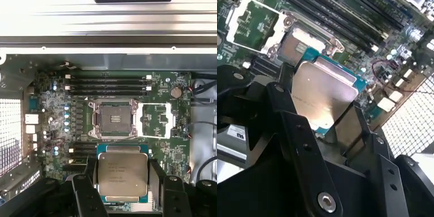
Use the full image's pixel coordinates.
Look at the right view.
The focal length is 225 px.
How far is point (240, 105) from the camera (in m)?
0.10
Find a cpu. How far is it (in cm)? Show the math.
Position in the image: (321, 92)
Endpoints: (293, 77), (346, 109)
Size in the image = √((346 − 293)² + (109 − 77)²) = 62 px
Real size ≈ 3.9 cm
Distance from the camera = focal length × real size ÷ size in the image = 225 × 3.9 ÷ 62 = 14.2 cm
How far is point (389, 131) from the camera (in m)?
0.33
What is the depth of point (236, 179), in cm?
6.6
